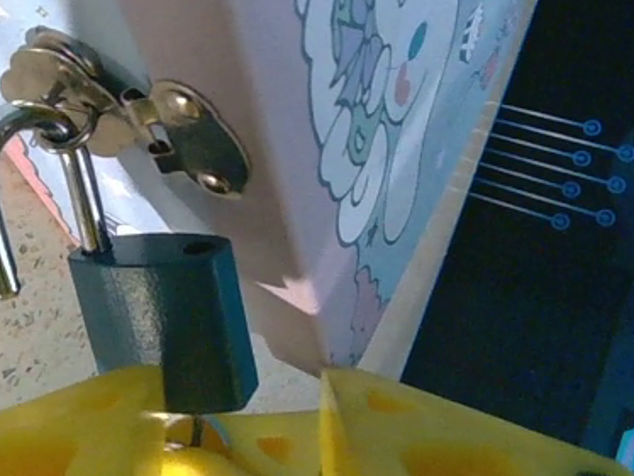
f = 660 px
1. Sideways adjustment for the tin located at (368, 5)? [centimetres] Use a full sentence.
The lateral shift required before the jaws line up with the tin located at (368, 5) is 1.7 centimetres right.
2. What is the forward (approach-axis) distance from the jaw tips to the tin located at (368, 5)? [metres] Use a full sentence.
Measured along the approach axis, the fingertips are short of the tin located at (368, 5) by 0.021 metres.
